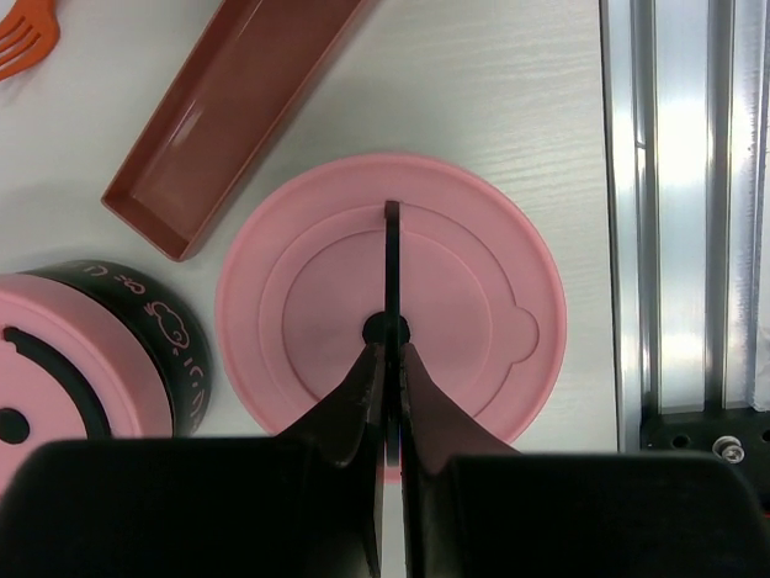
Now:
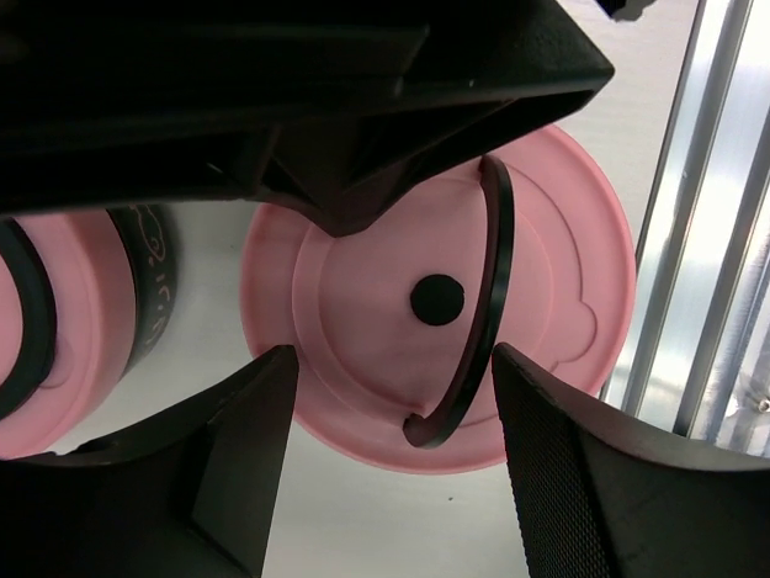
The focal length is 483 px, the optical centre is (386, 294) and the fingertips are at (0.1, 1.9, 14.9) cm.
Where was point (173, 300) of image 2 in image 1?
[208, 377]
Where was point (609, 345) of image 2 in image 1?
[553, 337]
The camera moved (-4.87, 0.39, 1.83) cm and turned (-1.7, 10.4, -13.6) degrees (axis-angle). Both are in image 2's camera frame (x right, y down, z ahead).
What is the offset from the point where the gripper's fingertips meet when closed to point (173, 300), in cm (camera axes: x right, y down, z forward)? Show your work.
In image 1: (208, 377)
Lens distortion: small
Corrected for the turn = (208, 377) rotated by (1.7, -10.4, 13.6) degrees = (87, 310)
Shift in x = 87 - 173 = -86 px
Pixels from centre = 87 - 386 = -299 px
Depth = (focal length * move right - pixels from centre * move ahead) / shift = (483 * (-4.87) - (-299) * 1.83) / (-86) = (-2352.21 - (-547.17)) / (-86) = -1805.04 / (-86) = 21.0 cm
Right of the camera = (x - centre x) * depth / focal length = (173 - 386) * 21.0 / 483 = -9.3 cm
Down from the camera = (y - centre y) * depth / focal length = (300 - 294) * 21.0 / 483 = 0.3 cm
Offset = (right, down, depth) - fingertips = (-9.3, 0.3, 21.0) - (0.1, 1.9, 14.9) = (-9.4, -1.6, 6.1) cm
Would the fingertips close on that exact spot? no
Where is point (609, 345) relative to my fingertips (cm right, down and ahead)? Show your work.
In image 1: (553, 337)
Lens distortion: small
Corrected for the turn = (553, 337) rotated by (1.7, -10.4, 13.6) degrees = (448, 347)
Shift in x = 448 - 609 = -161 px
Pixels from centre = 448 - 386 = 62 px
Depth = (focal length * move right - pixels from centre * move ahead) / shift = (483 * (-4.87) - 62 * 1.83) / (-161) = (-2352.21 - 113.46) / (-161) = -2465.67 / (-161) = 15.3 cm
Right of the camera = (x - centre x) * depth / focal length = (609 - 386) * 15.3 / 483 = 7.1 cm
Down from the camera = (y - centre y) * depth / focal length = (345 - 294) * 15.3 / 483 = 1.6 cm
Offset = (right, down, depth) - fingertips = (7.1, 1.6, 15.3) - (0.1, 1.9, 14.9) = (7.0, -0.3, 0.4) cm
Would the fingertips close on that exact spot? no
